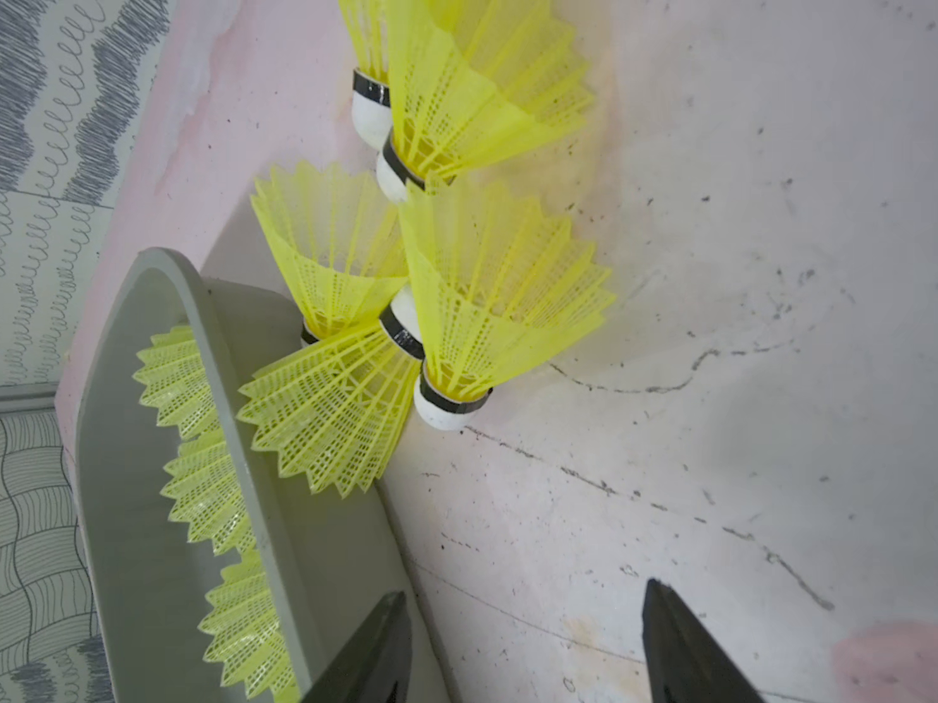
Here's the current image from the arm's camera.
To end up at the corner shuttlecock located at (172, 377), should the shallow grey plastic storage box located at (333, 561) be nudged left or right? Answer: left
With respect to the picture, does the corner shuttlecock located at (172, 377) head down or up to reach the shallow grey plastic storage box located at (333, 561)? Answer: down
Hey, if I nudge the gripper 7 centimetres forward, are the fingertips going to end up past the corner shuttlecock located at (172, 377)? True or false? Answer: false
With a forward move of 3 centimetres, do the fingertips end up beyond where they'd be level with the shallow grey plastic storage box located at (333, 561)? True or false? Answer: false
